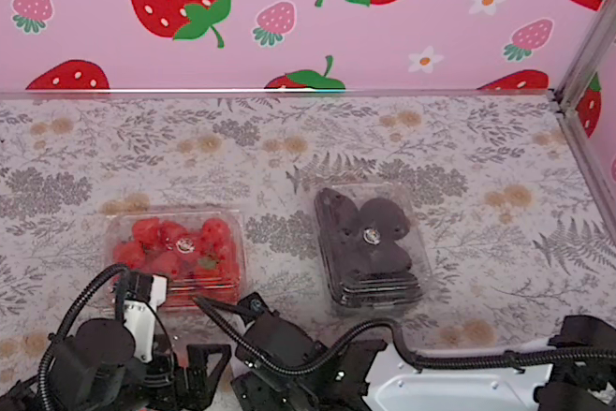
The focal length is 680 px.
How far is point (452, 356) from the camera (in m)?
0.580
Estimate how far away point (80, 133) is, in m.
1.186
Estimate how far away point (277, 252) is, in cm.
103.4
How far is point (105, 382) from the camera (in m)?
0.618
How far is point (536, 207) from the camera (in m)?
1.091
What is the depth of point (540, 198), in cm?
110.2
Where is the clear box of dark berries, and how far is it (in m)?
(373, 259), 0.956 m
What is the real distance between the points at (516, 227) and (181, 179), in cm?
53.2
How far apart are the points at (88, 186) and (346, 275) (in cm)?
44.4
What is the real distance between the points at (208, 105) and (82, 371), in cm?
70.4
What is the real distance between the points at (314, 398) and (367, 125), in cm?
61.8
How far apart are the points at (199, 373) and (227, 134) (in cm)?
55.3
